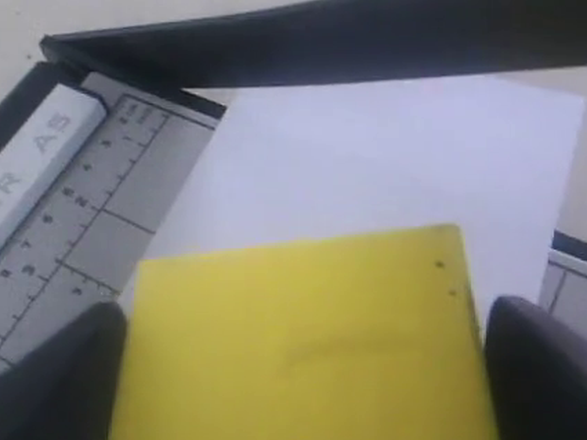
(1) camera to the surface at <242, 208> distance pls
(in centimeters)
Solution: The distance from the camera to the surface at <242, 208> comes out to 21.5cm.
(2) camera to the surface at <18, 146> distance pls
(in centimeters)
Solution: The distance from the camera to the surface at <18, 146> comes out to 21.9cm.
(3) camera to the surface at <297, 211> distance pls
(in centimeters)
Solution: The distance from the camera to the surface at <297, 211> comes out to 21.3cm.
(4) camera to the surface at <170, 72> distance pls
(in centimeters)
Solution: The distance from the camera to the surface at <170, 72> comes out to 22.4cm.
